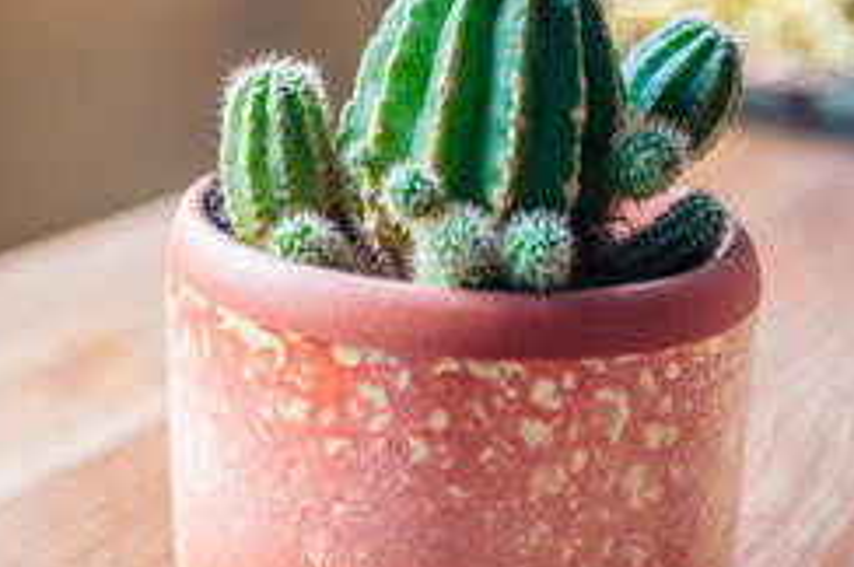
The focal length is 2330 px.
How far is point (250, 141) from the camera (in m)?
0.466
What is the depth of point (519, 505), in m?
0.442
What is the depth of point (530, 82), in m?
0.451
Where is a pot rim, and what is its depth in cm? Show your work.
Pixel: (463, 309)
Edge pixels: (169, 267), (750, 316)
Apparent size = sqrt((750 - 169)^2 + (316 - 267)^2) = 583 px
Real size: about 11.1 cm
Distance from the camera = focal length * real size / apparent size = 2330 * 11.1 / 583 = 44.4 cm
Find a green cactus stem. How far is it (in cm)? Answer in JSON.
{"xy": [491, 71], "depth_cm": 45.5}
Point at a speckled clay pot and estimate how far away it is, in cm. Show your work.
Pixel: (449, 481)
Edge pixels: (176, 467), (736, 495)
Apparent size = sqrt((736 - 176)^2 + (495 - 467)^2) = 561 px
Real size: about 10.7 cm
Distance from the camera = focal length * real size / apparent size = 2330 * 10.7 / 561 = 44.4 cm
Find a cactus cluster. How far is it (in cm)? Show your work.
Pixel: (488, 124)
Edge pixels: (222, 159), (740, 89)
Apparent size = sqrt((740 - 222)^2 + (159 - 89)^2) = 523 px
Real size: about 10.3 cm
Distance from the camera = focal length * real size / apparent size = 2330 * 10.3 / 523 = 45.9 cm
